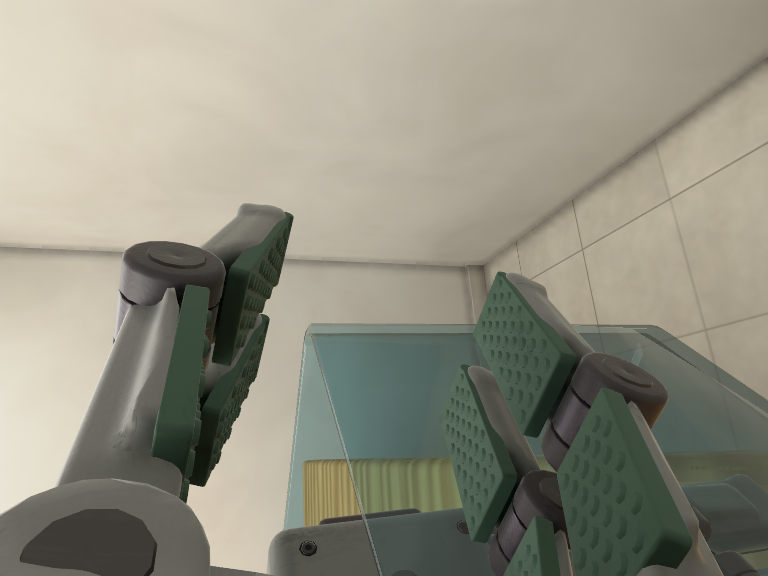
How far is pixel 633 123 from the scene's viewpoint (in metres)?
1.108

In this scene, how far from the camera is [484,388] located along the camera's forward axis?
13.7 centimetres

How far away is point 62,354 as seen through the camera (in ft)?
4.690

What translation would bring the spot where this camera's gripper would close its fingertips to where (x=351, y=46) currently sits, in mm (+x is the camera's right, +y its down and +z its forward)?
(-51, -416, 710)

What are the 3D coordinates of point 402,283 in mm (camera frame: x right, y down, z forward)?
(67, -16, 1824)

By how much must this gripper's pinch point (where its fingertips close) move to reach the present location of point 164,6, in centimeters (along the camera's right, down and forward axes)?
(-31.7, -42.7, 61.1)

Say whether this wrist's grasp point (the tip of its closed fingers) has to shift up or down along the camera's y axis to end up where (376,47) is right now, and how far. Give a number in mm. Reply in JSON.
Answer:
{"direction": "up", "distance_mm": 417}

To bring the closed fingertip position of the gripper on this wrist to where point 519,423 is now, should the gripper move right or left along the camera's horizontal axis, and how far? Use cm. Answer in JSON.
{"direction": "right", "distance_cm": 3.1}

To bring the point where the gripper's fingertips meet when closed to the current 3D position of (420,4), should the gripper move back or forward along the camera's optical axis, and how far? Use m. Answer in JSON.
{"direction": "forward", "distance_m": 0.641}

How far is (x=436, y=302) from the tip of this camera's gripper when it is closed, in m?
1.725

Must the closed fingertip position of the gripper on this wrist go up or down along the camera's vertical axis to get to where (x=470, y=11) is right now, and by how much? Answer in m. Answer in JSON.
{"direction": "up", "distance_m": 0.446}

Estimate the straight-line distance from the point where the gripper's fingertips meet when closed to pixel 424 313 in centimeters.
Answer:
169.3

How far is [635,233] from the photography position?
1228 mm

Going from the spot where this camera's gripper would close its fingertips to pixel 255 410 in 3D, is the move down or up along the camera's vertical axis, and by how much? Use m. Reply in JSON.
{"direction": "down", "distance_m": 0.355}

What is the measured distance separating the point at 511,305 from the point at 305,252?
158.5 cm

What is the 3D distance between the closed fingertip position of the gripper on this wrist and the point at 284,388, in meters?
1.518

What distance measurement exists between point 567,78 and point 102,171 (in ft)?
3.284

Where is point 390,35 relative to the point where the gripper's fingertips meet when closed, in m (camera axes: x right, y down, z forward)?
(0.013, -0.426, 0.694)

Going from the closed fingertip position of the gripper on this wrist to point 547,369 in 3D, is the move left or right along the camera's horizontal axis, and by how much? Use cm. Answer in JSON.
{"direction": "right", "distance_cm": 3.5}

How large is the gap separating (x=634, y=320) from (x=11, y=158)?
1.439 meters
